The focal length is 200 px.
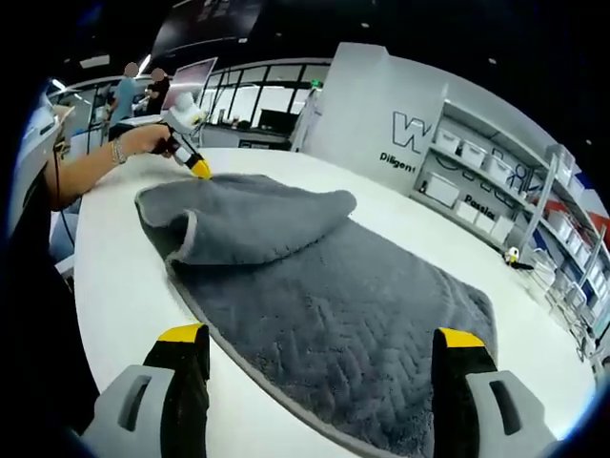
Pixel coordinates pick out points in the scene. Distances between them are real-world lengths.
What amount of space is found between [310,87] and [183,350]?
4224 millimetres

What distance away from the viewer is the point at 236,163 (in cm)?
57.9

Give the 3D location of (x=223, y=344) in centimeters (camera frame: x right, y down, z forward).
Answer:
(-6.8, 7.9, 12.1)

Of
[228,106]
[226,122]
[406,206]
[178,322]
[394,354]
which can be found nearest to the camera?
[178,322]

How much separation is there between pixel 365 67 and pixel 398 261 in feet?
10.232

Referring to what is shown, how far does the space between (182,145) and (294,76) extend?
4.195 metres

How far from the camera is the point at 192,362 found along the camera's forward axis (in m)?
0.062

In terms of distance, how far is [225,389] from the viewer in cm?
9.3

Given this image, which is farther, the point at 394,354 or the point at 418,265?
the point at 418,265

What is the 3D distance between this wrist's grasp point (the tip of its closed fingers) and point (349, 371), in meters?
0.050

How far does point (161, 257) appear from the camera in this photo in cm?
16.8

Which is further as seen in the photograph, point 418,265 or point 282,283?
point 418,265

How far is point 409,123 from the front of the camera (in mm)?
2188

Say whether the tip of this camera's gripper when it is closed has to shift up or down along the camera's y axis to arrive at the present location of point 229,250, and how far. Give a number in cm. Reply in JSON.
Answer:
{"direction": "up", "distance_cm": 4.3}

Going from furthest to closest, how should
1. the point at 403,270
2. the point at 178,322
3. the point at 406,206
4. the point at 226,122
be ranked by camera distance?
1. the point at 226,122
2. the point at 406,206
3. the point at 403,270
4. the point at 178,322

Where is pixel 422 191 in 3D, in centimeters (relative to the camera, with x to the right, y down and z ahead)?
(123.6, -53.2, 205.6)

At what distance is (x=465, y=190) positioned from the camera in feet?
6.753

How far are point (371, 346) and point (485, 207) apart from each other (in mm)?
2896

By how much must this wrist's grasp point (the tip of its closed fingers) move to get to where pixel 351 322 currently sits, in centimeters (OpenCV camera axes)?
(2.1, 2.4, 4.5)

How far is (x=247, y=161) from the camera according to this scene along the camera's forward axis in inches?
24.98

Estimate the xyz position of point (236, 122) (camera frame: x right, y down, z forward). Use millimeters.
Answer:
(-989, -1435, 2084)

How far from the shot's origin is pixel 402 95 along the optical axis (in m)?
2.065

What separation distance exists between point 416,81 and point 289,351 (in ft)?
10.380

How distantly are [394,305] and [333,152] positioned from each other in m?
2.853

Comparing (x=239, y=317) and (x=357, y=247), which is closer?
(x=239, y=317)

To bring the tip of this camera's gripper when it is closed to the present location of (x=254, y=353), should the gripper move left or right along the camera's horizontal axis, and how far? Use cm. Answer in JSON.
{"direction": "left", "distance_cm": 5.5}

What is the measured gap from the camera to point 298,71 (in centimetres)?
303.5
